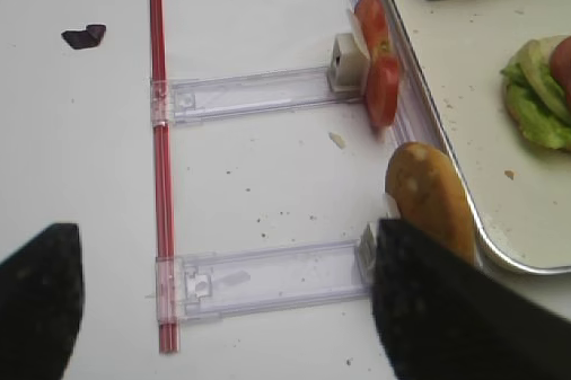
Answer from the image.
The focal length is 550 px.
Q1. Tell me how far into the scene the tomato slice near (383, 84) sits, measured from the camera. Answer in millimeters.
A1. 345 mm

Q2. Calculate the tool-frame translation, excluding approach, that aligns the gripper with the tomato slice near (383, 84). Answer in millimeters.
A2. 100 mm to the right / 28 mm down

